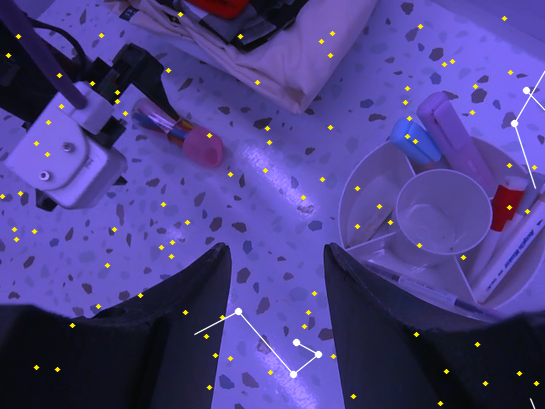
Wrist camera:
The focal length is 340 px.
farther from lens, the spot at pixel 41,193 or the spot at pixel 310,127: The spot at pixel 310,127.
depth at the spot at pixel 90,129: 183 millimeters.
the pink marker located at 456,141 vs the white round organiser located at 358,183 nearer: The pink marker.
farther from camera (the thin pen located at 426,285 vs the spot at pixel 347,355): The thin pen located at 426,285.
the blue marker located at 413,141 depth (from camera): 254 millimeters.
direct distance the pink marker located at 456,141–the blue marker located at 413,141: 31 millimeters.
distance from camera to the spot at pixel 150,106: 417 millimeters.
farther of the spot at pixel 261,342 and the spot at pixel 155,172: The spot at pixel 155,172.
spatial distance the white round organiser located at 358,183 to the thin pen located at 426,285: 101 millimeters.
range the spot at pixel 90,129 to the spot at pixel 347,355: 174 millimeters.
